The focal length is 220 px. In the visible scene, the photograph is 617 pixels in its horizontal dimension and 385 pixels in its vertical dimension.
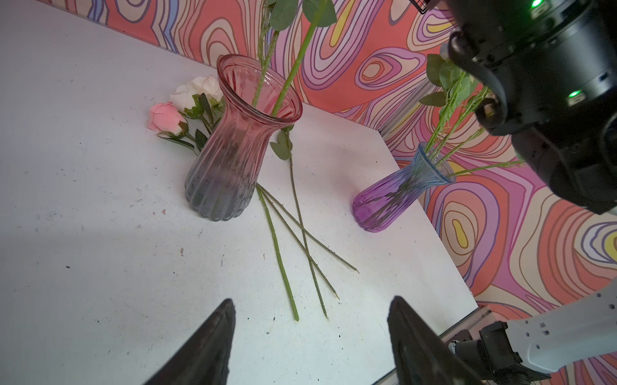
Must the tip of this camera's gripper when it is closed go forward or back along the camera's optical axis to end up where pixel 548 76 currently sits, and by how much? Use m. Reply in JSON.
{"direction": "forward", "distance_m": 0.050}

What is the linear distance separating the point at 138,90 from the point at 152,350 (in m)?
0.41

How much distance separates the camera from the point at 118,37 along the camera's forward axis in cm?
45.4

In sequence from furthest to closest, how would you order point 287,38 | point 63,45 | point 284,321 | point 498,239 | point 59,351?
1. point 498,239
2. point 287,38
3. point 63,45
4. point 284,321
5. point 59,351

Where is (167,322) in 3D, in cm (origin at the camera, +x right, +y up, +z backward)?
(-17.0, -14.9, -25.7)

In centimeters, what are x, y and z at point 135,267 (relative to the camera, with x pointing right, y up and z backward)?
(-21.8, -9.1, -26.7)

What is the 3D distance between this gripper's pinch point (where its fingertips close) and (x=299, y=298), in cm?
29.4

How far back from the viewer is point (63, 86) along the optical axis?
0.34 m

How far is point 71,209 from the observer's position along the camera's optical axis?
264mm

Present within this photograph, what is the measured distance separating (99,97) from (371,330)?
2.005ft

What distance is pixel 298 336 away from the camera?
328 millimetres

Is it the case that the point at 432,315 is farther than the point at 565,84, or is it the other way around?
the point at 432,315

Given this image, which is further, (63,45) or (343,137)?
(343,137)

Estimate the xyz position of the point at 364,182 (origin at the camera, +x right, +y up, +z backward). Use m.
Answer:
(0.169, 0.020, -0.677)

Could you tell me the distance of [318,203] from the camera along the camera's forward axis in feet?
1.67

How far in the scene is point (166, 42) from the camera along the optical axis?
532 millimetres

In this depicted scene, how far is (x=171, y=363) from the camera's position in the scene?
6.0 centimetres

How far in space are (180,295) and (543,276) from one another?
86.6 cm

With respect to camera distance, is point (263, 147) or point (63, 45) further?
point (63, 45)

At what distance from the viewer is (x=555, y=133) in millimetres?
158

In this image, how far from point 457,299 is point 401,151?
1.872 ft

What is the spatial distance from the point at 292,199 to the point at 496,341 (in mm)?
455

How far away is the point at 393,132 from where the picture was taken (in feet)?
3.29

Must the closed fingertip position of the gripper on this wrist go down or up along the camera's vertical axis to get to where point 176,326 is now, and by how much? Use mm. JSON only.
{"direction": "down", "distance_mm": 104}

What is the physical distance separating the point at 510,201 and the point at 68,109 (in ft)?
3.39

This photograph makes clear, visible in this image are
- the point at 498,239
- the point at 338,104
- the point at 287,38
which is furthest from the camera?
the point at 338,104

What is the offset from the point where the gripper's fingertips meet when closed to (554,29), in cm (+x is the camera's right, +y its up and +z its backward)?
(15.2, 14.3, -3.9)
